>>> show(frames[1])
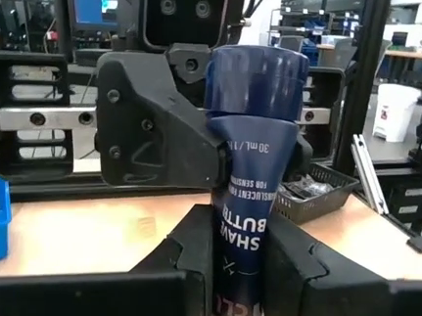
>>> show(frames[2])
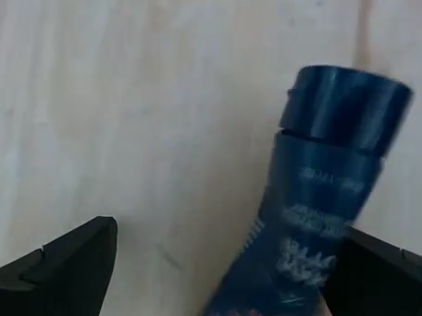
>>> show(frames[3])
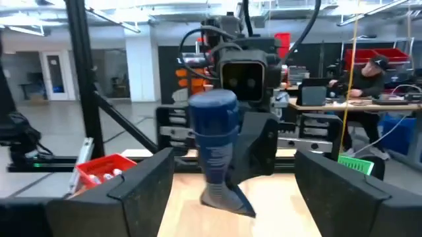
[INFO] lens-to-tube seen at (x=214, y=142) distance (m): 0.136
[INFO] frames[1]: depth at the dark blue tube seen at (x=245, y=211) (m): 0.088
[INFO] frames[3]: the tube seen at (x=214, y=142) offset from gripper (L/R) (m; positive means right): -0.009
